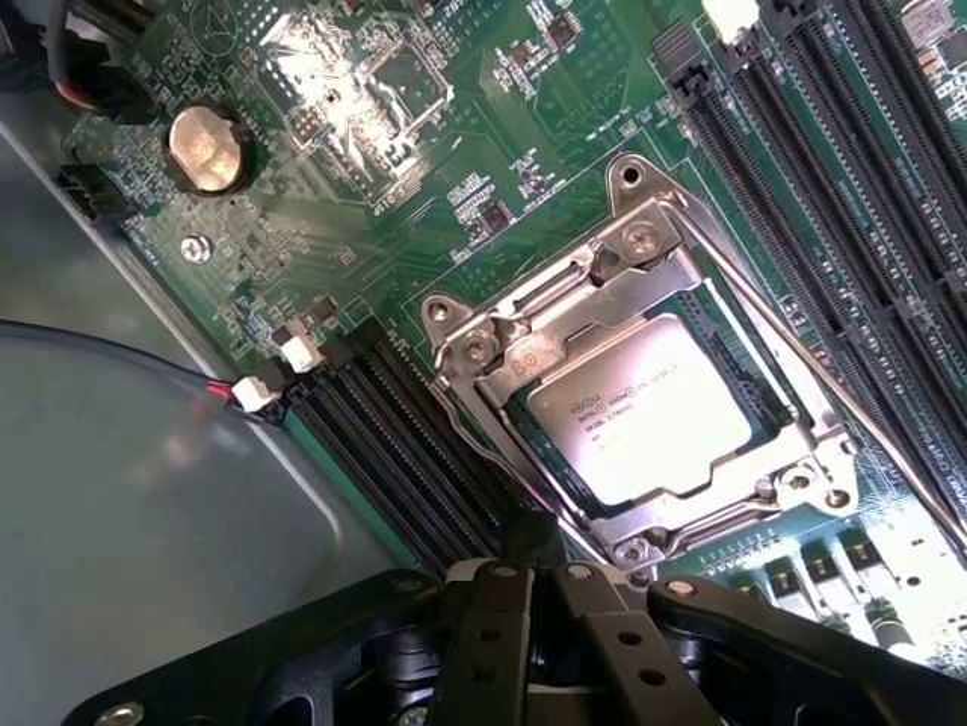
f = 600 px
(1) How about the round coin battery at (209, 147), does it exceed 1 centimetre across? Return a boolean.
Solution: True
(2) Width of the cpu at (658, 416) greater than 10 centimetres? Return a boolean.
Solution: False
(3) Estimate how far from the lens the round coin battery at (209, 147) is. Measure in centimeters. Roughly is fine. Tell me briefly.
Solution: It's roughly 15 centimetres from the lens.
